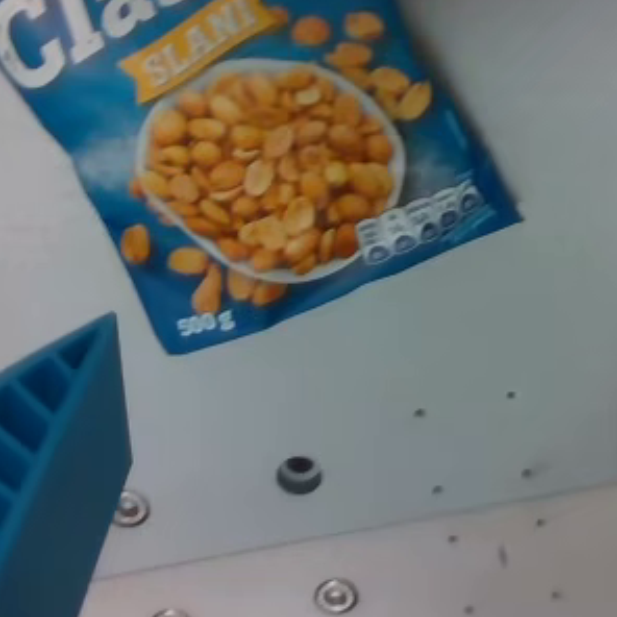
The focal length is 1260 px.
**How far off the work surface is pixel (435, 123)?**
It's 3.0 centimeters up.

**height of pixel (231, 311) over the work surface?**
Its height is 2.0 centimeters.

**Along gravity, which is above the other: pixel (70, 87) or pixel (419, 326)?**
Pixel (70, 87) is higher.

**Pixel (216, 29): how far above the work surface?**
It's 3.8 centimeters up.

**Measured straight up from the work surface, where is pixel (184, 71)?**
It's 3.5 centimeters up.

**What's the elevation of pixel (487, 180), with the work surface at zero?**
Its height is 1.5 centimeters.

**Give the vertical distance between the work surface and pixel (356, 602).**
It's 0.0 centimeters up.

